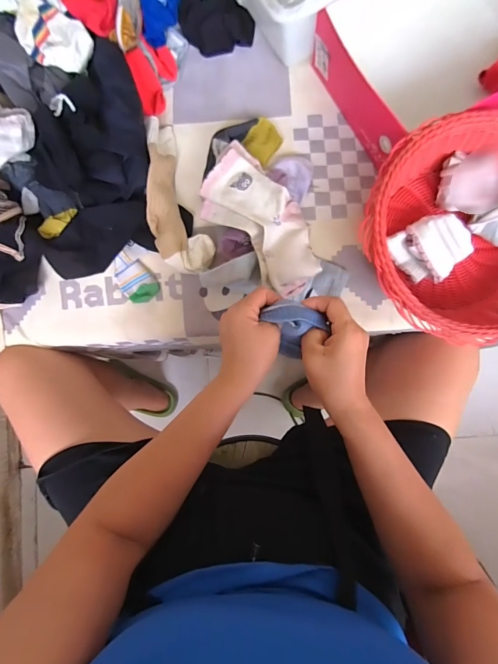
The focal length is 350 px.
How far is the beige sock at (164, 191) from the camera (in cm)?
52.5
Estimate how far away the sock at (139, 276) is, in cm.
53.5
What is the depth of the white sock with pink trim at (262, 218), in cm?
51.5
